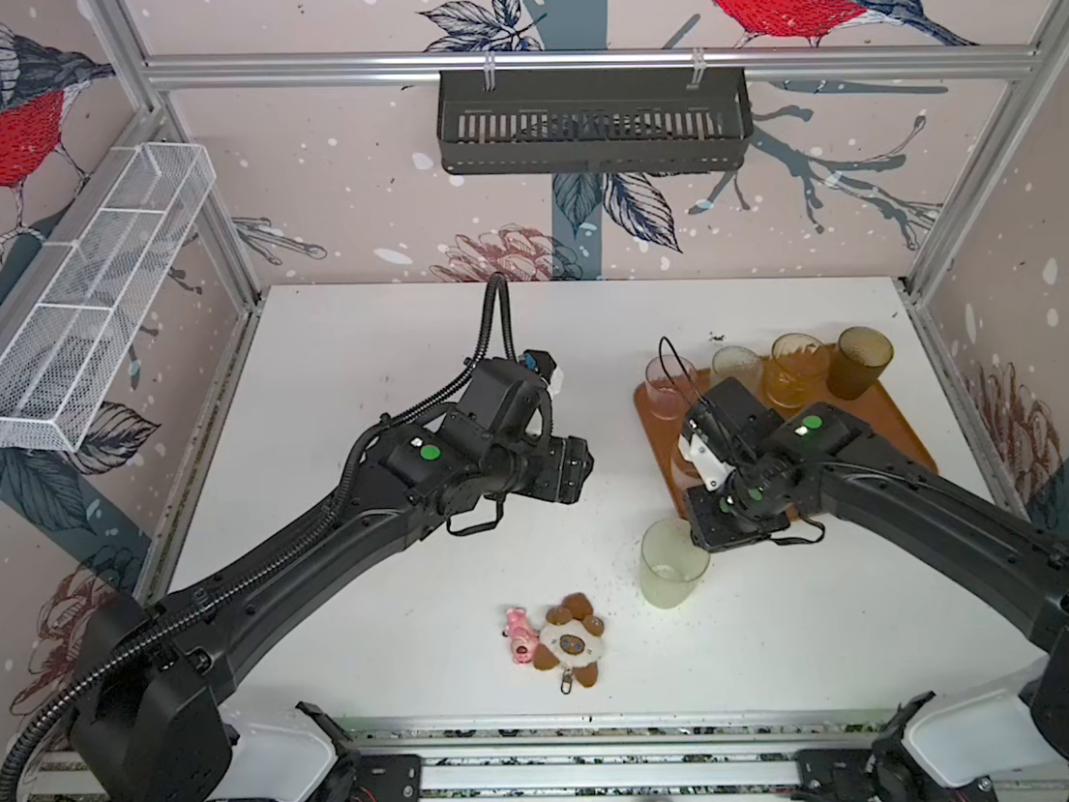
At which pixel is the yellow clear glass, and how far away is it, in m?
(792, 355), 1.059 m
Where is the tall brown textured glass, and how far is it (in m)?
(863, 353), 1.060 m
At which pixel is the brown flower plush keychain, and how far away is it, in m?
(571, 641), 0.817 m
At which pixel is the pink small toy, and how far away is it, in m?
(523, 639), 0.813 m
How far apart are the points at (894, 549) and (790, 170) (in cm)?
72.3
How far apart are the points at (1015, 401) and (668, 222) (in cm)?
57.8
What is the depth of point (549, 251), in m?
1.220
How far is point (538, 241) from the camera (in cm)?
120.5
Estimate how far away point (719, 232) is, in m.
1.199
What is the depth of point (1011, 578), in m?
0.458
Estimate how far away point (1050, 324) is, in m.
0.931
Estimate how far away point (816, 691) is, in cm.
81.2
